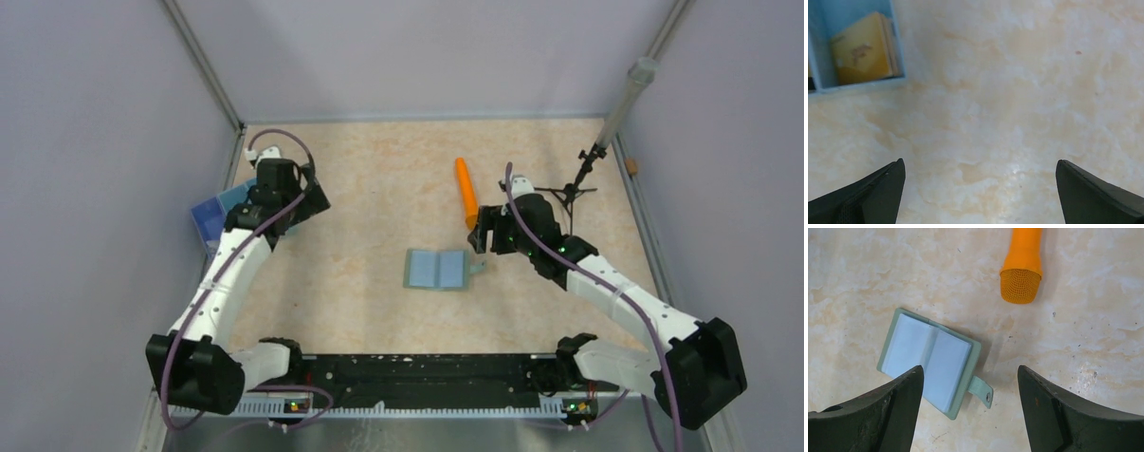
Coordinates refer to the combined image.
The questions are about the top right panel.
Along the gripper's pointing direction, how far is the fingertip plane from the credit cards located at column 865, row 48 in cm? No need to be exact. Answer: 13
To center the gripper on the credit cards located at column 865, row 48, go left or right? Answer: left
